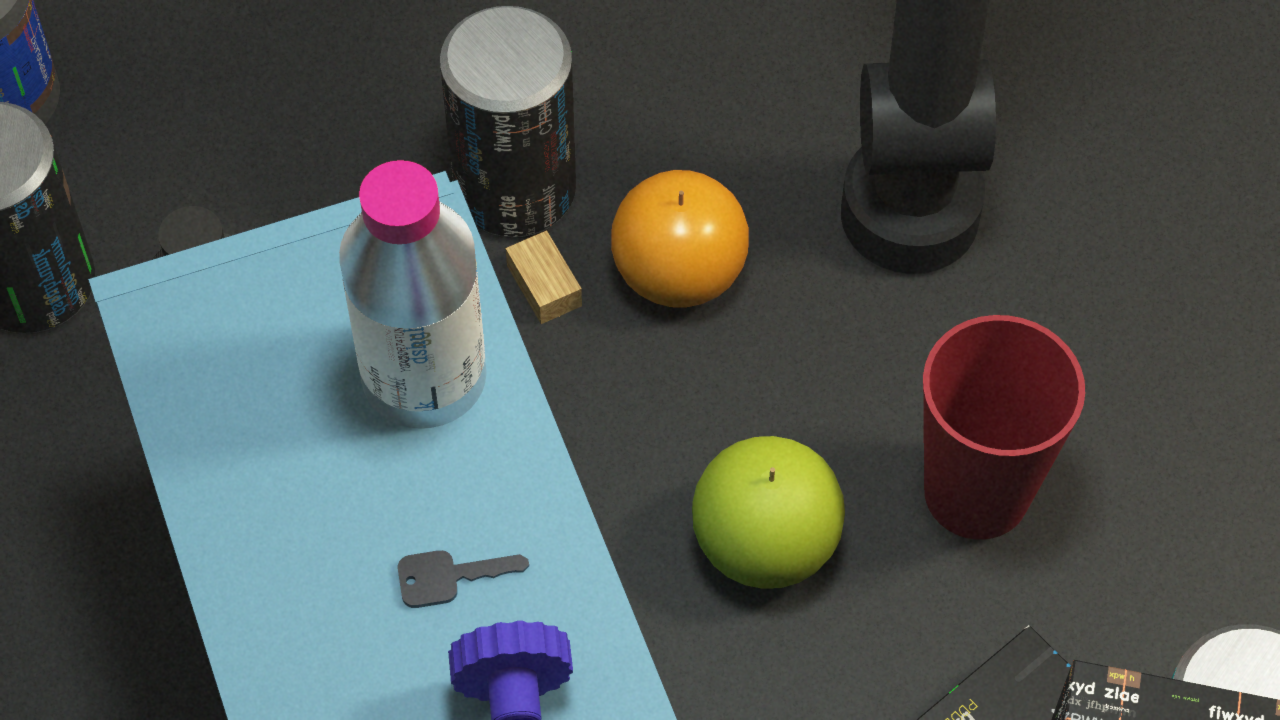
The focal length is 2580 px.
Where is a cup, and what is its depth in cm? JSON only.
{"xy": [995, 407], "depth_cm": 128.1}
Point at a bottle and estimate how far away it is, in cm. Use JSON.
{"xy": [413, 299], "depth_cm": 100.6}
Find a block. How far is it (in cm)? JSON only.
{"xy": [544, 277], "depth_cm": 134.6}
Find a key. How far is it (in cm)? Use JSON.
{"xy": [446, 575], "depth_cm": 105.4}
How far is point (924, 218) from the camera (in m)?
1.34
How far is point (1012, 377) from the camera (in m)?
1.26
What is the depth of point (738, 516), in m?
1.23
